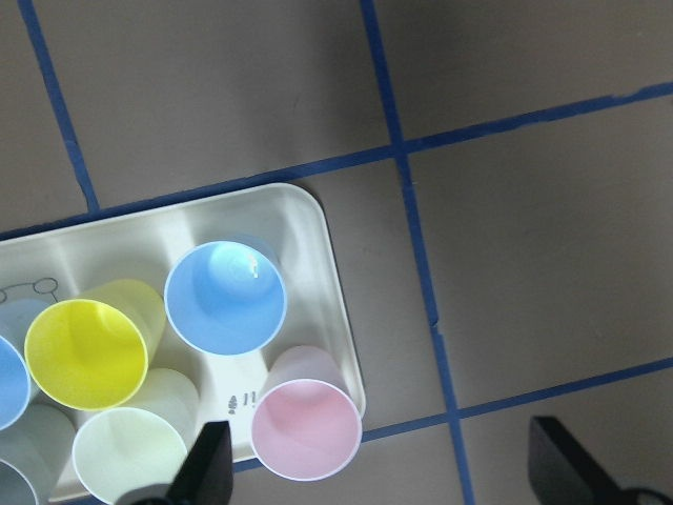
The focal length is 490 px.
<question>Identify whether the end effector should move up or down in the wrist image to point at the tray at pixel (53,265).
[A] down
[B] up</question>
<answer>[B] up</answer>
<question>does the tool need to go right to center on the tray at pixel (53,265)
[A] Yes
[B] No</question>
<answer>[B] No</answer>
